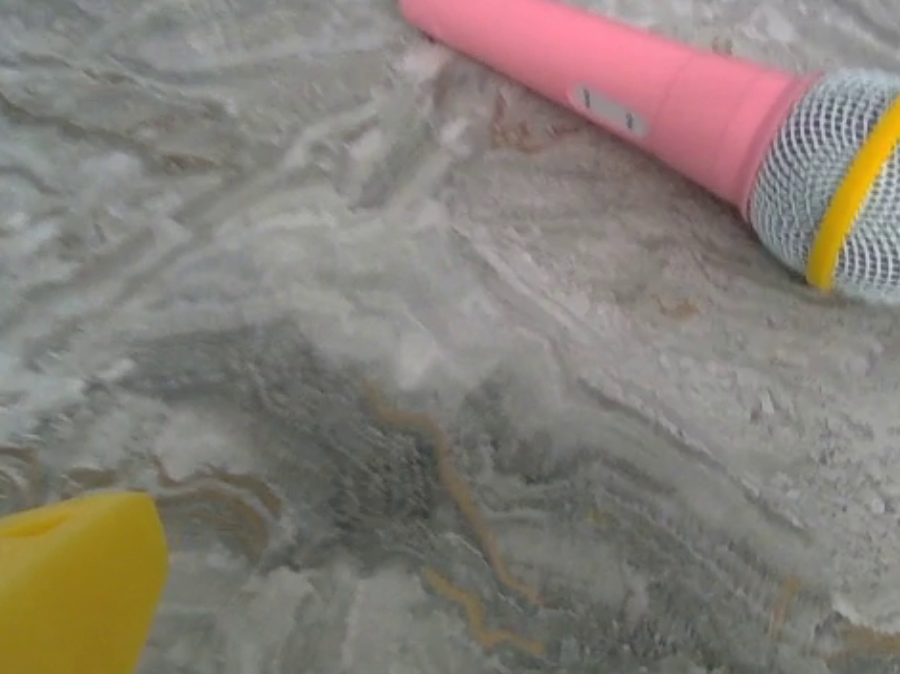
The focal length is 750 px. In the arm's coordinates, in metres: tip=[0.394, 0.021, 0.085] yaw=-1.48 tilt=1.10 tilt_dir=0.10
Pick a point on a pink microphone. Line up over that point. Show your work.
Pink microphone: at (703, 129)
Where the gripper would land: (539, 641)
Gap right in the image ≈ 0.041 m
Gap up in the image ≈ 0.105 m
Image right, in the arm's axes = (cos(yaw), sin(yaw)) = (cos(-1.48), sin(-1.48)) = (0.091, -0.996)
Image up, in the arm's axes = (-sin(yaw), cos(yaw)) = (0.996, 0.091)
Move = gap right × image right + gap up × image up = 0.041 × (0.091, -0.996) + 0.105 × (0.996, 0.091) = (0.108, -0.031) m
Goal = tip + move = (0.394, 0.021) + (0.108, -0.031) = (0.502, -0.010) m
Length of the move = √(0.108² + (-0.031)²) = 0.112 m
Lined up to begin with (within 0.02 m)? 0.112 ≥ 0.02, so no
